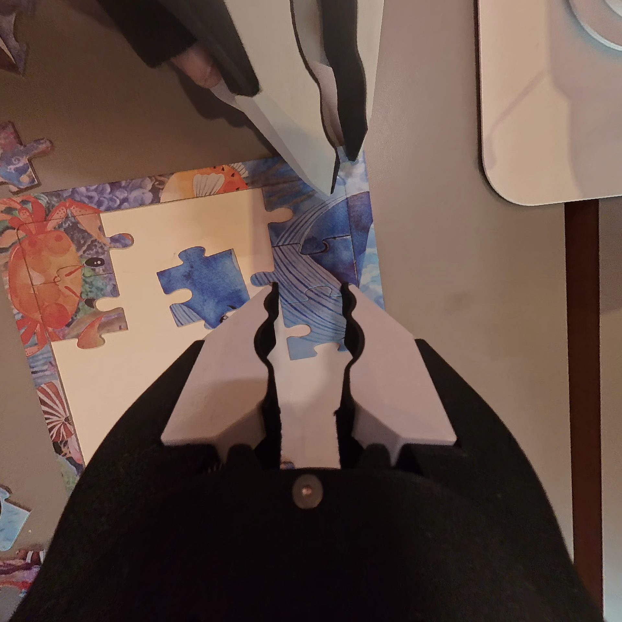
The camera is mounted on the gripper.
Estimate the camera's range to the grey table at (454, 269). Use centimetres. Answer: 15.7 cm
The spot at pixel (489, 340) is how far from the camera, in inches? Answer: 6.4 in
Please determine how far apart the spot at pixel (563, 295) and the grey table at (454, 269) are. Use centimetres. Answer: 7.0 cm
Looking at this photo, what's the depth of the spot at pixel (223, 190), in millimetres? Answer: 149 mm
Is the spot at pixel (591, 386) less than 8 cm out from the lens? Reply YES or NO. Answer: NO
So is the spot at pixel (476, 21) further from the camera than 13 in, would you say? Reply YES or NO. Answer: NO
